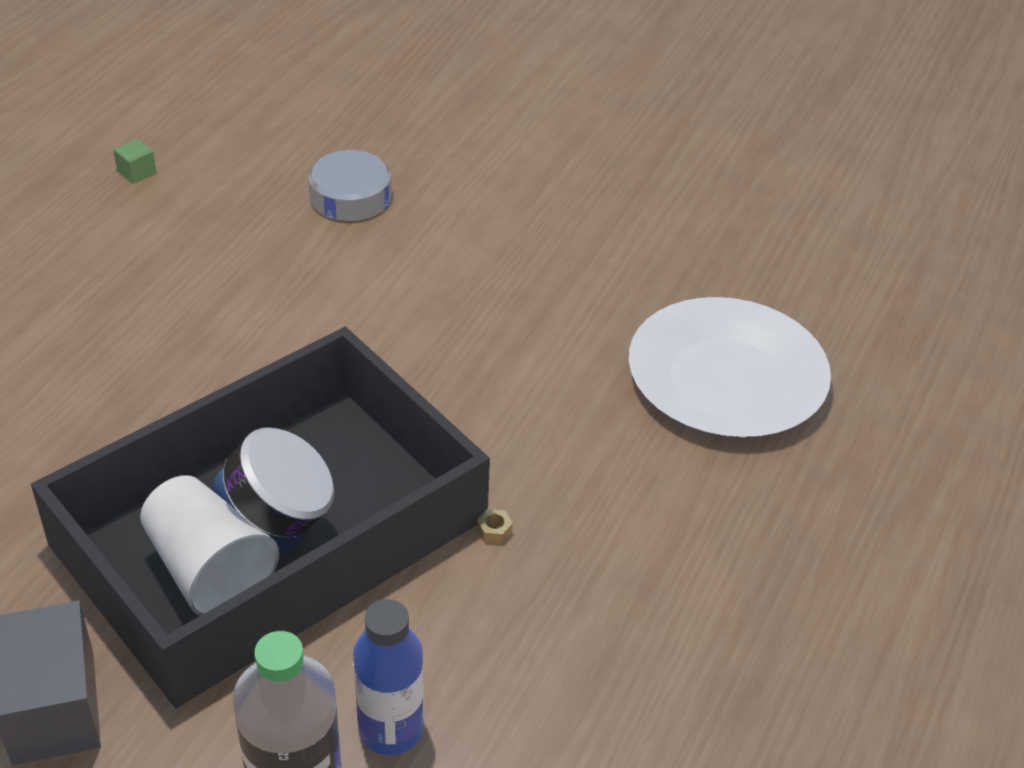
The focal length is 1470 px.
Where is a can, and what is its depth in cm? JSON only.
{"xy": [350, 185], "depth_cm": 150.3}
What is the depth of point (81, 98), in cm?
165.8
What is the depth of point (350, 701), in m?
1.104
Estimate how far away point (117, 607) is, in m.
1.096
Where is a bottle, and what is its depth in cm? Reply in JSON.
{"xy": [388, 680], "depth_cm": 100.7}
